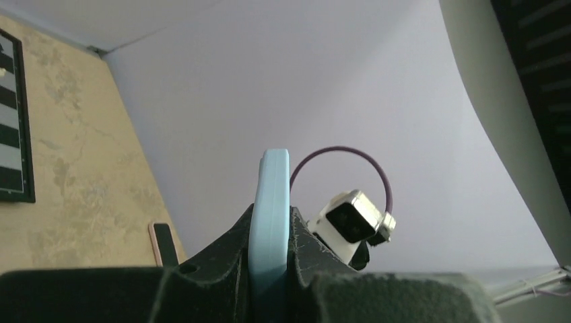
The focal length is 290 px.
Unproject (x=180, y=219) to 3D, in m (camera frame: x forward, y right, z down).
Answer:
(0.824, -0.312, 0.159)

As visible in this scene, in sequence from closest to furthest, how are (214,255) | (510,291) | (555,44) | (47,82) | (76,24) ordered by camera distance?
(214,255)
(47,82)
(76,24)
(510,291)
(555,44)

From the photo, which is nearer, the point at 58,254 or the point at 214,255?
the point at 214,255

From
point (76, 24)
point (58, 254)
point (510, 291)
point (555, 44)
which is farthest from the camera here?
point (555, 44)

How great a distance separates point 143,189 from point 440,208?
2.598 feet

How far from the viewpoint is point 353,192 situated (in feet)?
0.957

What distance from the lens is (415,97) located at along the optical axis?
0.793 meters

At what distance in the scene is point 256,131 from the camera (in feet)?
2.648

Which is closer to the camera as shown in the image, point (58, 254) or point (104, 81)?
point (58, 254)

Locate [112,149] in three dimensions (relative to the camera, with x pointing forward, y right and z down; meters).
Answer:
(0.682, -0.421, -0.034)

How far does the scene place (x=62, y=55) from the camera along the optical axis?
0.641 metres

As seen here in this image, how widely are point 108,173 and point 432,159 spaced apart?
812mm

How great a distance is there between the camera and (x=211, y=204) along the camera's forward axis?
819 mm

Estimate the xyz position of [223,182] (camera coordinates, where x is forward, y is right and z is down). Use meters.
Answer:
(0.816, -0.186, 0.051)

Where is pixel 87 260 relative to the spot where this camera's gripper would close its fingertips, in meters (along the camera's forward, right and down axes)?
(0.352, -0.346, 0.144)

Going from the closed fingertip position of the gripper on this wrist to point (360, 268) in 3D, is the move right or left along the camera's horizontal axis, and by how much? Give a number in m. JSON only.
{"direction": "right", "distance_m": 0.095}

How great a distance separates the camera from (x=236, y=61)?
31.76 inches

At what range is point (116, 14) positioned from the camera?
69.0 centimetres

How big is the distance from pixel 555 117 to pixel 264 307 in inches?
118.86

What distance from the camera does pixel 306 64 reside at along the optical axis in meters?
0.798

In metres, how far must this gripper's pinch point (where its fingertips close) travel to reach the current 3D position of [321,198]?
0.665

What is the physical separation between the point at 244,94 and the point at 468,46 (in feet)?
7.488

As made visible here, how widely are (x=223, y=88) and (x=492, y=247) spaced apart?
0.860 m

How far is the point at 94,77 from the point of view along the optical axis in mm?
726

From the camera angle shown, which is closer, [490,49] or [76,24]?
[76,24]

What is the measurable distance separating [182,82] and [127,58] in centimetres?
17.9

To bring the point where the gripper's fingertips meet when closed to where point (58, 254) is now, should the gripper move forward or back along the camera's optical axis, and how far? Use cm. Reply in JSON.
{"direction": "forward", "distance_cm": 30.6}
